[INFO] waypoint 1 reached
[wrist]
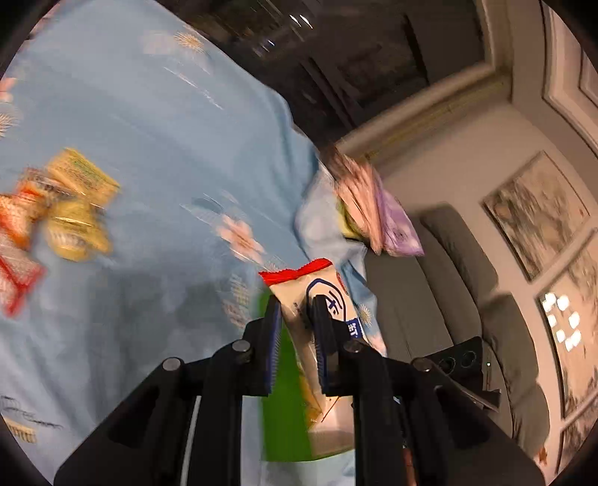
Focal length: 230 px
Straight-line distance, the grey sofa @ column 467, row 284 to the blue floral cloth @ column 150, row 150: 1.208 m.
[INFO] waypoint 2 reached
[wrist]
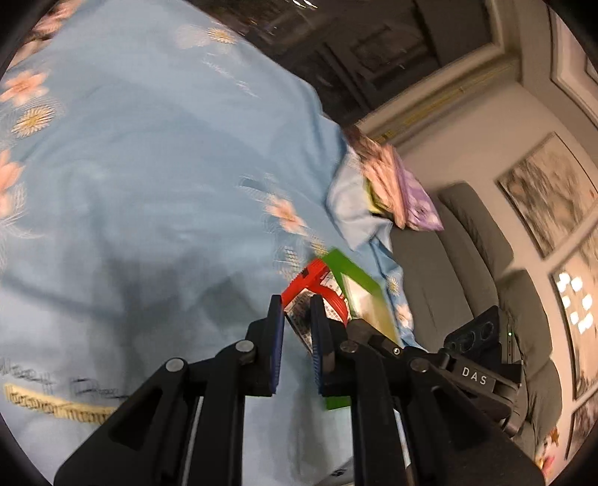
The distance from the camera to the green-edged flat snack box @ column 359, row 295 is 0.518 m.
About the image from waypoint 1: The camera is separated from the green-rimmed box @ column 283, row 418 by 0.205 m.
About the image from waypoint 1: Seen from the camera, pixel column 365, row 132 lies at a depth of 1.304 m.
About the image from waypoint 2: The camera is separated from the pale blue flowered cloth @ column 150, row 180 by 0.240 m.
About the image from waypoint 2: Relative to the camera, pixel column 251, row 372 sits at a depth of 0.069 m.
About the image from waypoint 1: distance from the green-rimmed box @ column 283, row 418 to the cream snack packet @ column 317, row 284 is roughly 0.187 m
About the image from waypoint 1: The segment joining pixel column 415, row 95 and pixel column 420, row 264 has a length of 1.149 m.
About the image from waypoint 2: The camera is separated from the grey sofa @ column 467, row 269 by 0.832 m.
